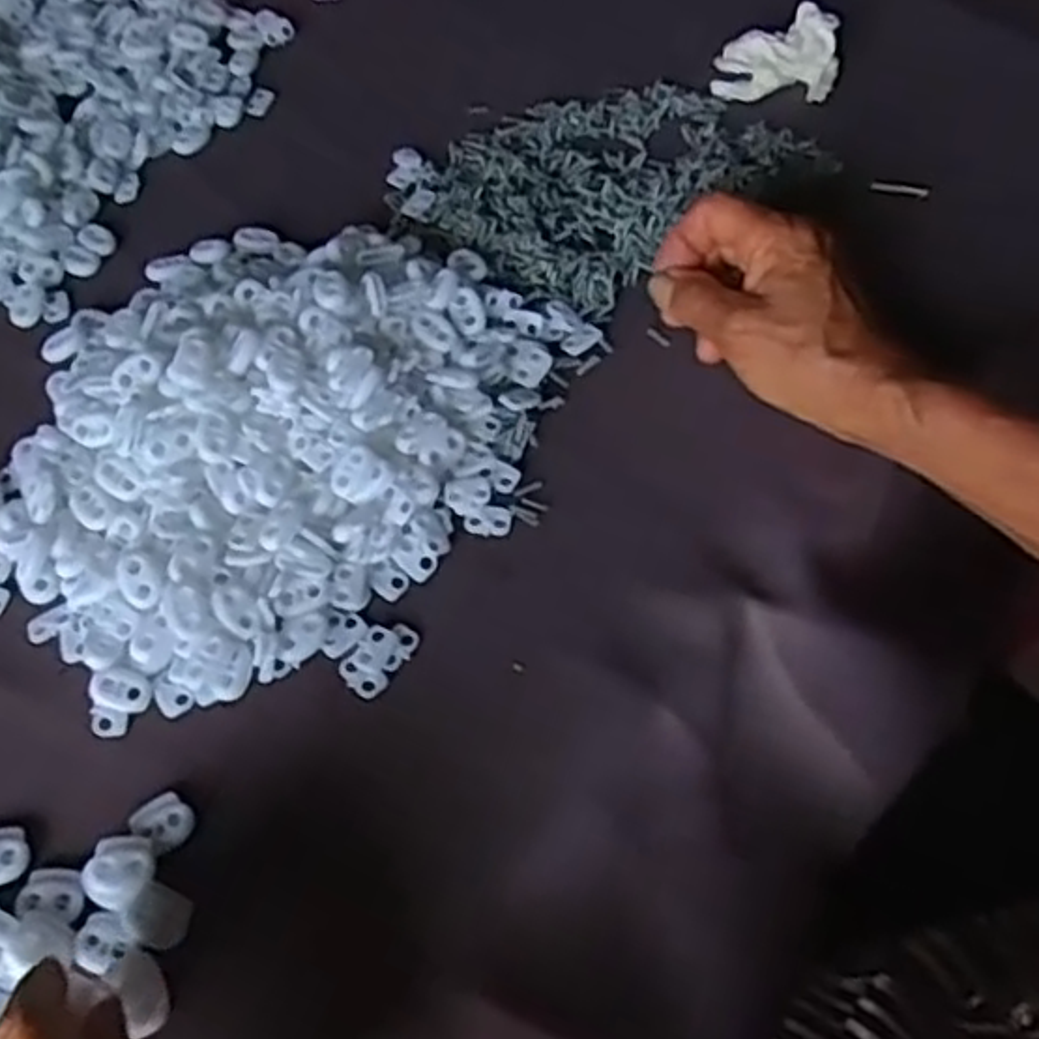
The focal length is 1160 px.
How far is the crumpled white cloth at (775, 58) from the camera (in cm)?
60.5
